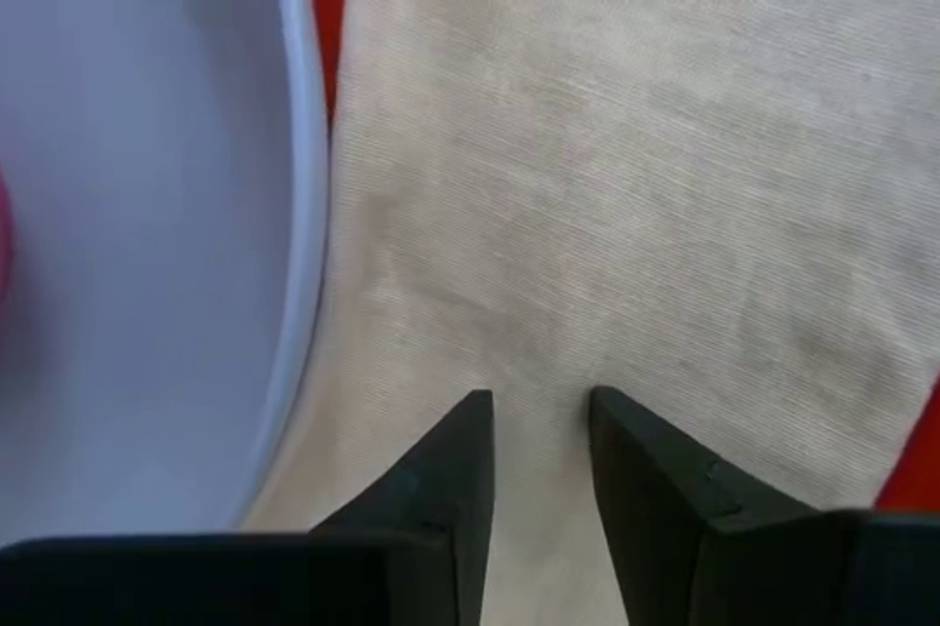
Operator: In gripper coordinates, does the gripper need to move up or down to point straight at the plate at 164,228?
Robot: In the tool frame, pointing straight at the plate at 164,228 requires the gripper to move up.
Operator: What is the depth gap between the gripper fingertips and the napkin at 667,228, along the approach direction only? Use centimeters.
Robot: Counting only the direction the gripper points, the napkin at 667,228 is ahead of the jaw tips by 0.8 cm.
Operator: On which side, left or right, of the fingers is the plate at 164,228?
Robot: Relative to my fingers, the plate at 164,228 is on my left.
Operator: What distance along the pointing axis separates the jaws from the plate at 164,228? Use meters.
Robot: In the gripper's forward direction, the gap from the tips to the plate at 164,228 measures 0.035 m.
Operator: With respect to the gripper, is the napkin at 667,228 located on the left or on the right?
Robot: For alignment with the napkin at 667,228, the direction of travel is right.
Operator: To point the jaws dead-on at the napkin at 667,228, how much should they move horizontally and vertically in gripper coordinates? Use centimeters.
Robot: To line the gripper up with the napkin at 667,228 in its own frame, it should move 2.3 cm right and 3.4 cm up.
